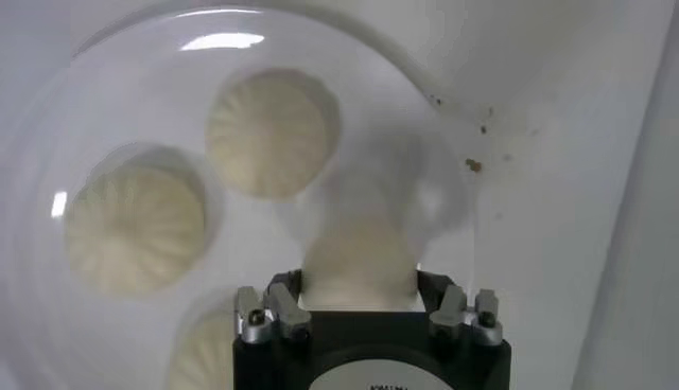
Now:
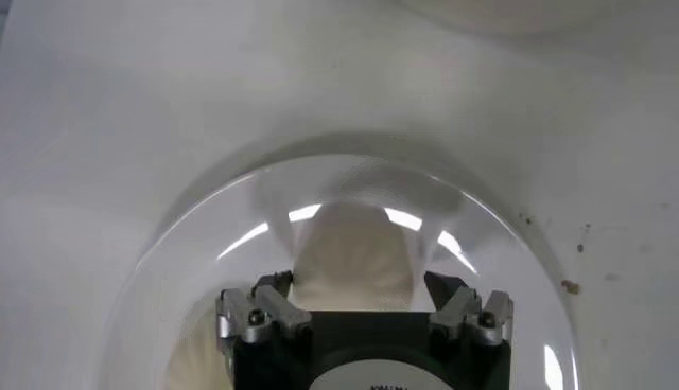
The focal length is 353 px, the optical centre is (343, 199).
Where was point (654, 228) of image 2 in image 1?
[545, 115]
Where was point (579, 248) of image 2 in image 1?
[483, 130]
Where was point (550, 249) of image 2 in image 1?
[457, 129]
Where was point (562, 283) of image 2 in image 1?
[467, 162]
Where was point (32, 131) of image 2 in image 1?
out of view
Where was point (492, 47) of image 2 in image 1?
out of view
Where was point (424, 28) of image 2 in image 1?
out of view
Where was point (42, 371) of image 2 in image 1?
out of view
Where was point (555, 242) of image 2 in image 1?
[462, 123]
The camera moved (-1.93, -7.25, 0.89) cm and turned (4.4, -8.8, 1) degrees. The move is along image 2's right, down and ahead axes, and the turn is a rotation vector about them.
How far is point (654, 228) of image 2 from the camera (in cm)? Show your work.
Match in image 1: (545, 115)
Lens distortion: small
Corrected for the turn = (545, 115) rotated by (-4.4, 8.8, -1) degrees = (619, 131)
Parallax in y = 131 − 228 = -97 px
Pixels from centre = 131 − 199 = -68 px
Depth = (focal length × move down − pixels from centre × move ahead) ÷ parallax = (353 × (-7.25) − (-68) × 0.89) ÷ (-97) = (-2559.25 − (-60.52)) ÷ (-97) = -2498.73 ÷ (-97) = 25.8 cm
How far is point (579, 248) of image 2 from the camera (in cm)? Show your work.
Match in image 1: (483, 130)
Lens distortion: small
Corrected for the turn = (483, 130) rotated by (-4.4, 8.8, -1) degrees = (547, 151)
Parallax in y = 151 − 248 = -97 px
Pixels from centre = 151 − 199 = -48 px
Depth = (focal length × move down − pixels from centre × move ahead) ÷ parallax = (353 × (-7.25) − (-48) × 0.89) ÷ (-97) = (-2559.25 − (-42.72)) ÷ (-97) = -2516.53 ÷ (-97) = 25.9 cm
